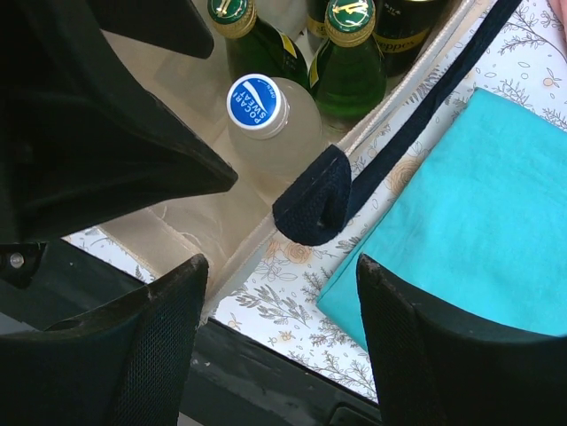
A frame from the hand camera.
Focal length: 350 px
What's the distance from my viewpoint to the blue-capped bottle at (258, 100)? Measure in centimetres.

17.9 centimetres

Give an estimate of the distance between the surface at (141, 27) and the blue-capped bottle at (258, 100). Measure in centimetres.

6.3 centimetres

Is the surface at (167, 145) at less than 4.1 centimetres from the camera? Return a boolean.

False

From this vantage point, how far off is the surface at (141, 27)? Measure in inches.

6.3 inches

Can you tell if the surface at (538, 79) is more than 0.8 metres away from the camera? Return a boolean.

False

